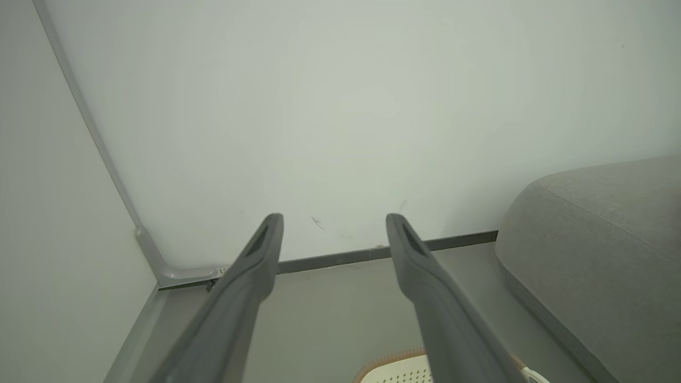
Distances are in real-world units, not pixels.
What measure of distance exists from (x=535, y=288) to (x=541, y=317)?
9.6 cm

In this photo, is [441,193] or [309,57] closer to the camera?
[309,57]

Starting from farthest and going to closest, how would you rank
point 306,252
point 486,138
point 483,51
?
1. point 306,252
2. point 486,138
3. point 483,51

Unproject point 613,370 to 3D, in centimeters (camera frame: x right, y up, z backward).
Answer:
(49.7, -30.9, -43.6)

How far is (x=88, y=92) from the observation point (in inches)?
24.18

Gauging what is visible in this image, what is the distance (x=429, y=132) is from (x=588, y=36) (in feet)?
1.643

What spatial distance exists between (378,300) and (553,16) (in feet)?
2.997

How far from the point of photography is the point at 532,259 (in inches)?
23.89

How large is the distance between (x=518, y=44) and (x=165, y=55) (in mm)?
897

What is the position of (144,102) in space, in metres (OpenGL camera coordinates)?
(-0.506, 0.257, -0.640)

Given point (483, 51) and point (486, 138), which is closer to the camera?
point (483, 51)

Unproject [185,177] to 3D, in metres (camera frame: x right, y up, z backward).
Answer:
(-0.453, 0.073, -0.735)

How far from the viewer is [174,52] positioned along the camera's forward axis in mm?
598

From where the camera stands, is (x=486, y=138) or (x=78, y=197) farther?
(x=486, y=138)

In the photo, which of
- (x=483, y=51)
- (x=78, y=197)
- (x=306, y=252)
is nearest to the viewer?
(x=78, y=197)

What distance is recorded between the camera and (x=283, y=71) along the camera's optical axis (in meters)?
0.641

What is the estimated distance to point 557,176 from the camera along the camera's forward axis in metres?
0.618

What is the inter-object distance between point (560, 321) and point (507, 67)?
25.46 inches

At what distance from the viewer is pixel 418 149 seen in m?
0.776

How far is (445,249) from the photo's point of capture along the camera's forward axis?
974 mm

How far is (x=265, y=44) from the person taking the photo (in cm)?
61.0

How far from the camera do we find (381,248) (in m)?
0.931

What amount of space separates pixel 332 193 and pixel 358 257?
10.78 inches
